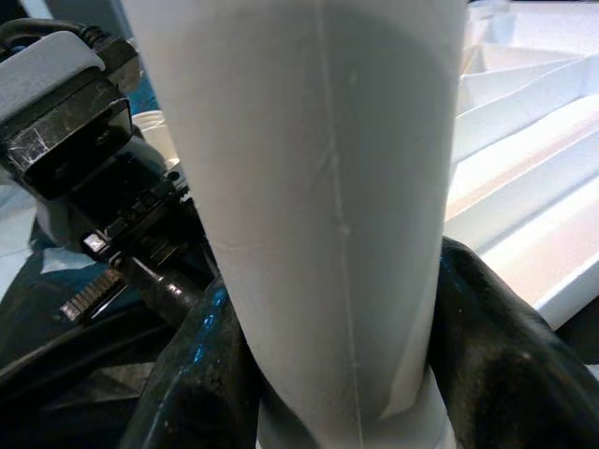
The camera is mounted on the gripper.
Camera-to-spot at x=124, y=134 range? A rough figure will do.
About 14 cm

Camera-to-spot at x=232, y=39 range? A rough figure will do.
About 5 cm

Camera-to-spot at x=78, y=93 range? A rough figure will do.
About 11 cm

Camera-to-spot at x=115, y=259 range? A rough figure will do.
About 15 cm

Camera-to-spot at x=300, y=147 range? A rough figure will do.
About 6 cm

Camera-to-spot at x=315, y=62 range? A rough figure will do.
About 6 cm

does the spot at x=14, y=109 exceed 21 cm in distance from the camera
Nope

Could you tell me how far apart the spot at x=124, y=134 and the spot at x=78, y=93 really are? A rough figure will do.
About 3 cm

